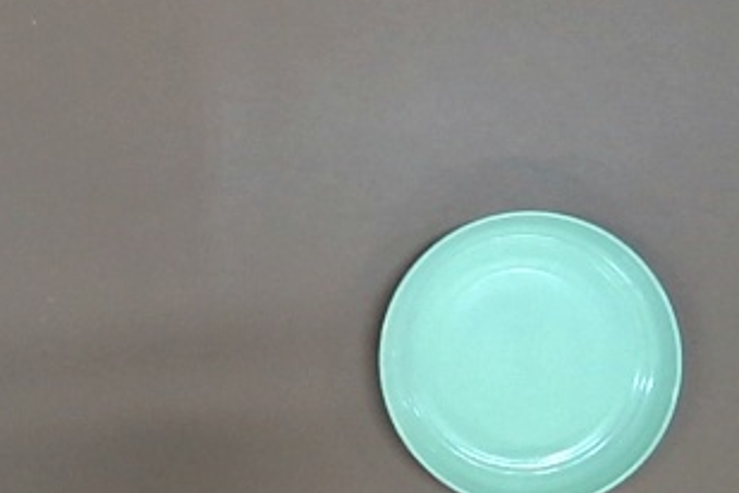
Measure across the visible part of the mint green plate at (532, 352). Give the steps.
True size: about 19.6 cm
Opposite edges: (381, 361), (680, 361)
Size in the image = 680 - 381 = 299 px
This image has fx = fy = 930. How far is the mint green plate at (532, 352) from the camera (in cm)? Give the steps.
Depth = focal length * true size / size in the image = 930 * 19.6 / 299 = 61.0 cm
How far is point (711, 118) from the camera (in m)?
0.630
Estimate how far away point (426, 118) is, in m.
0.640
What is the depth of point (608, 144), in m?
0.633
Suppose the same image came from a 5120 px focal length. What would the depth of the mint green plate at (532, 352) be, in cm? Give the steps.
Depth = focal length * true size / size in the image = 5120 * 19.6 / 299 = 335.6 cm
